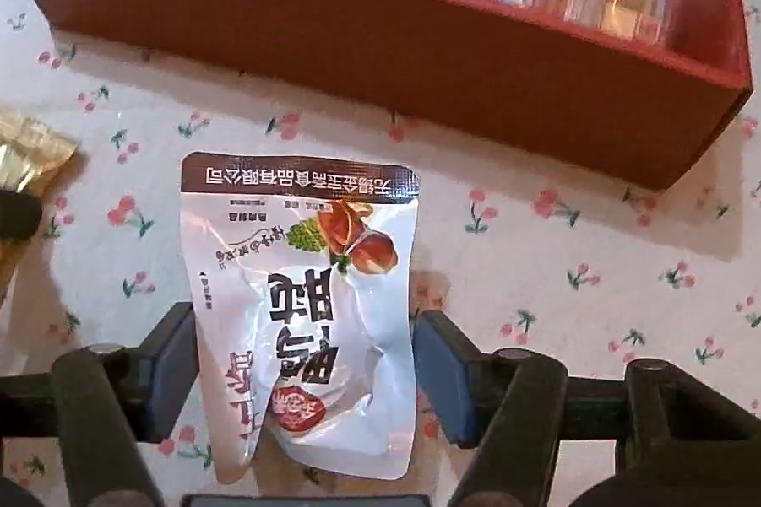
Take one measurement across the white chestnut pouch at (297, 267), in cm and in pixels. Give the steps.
Real size: about 7.6 cm
Edges: (294, 459), (299, 156)
Size in the image = sqrt((299 - 294)^2 + (459 - 156)^2) = 303 px
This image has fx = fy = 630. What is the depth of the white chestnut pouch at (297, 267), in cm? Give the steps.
Distance from the camera = focal length * real size / size in the image = 630 * 7.6 / 303 = 15.8 cm
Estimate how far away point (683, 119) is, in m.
0.179
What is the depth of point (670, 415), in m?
0.074
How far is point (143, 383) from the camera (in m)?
0.099
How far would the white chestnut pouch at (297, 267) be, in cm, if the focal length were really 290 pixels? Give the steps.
Distance from the camera = focal length * real size / size in the image = 290 * 7.6 / 303 = 7.3 cm
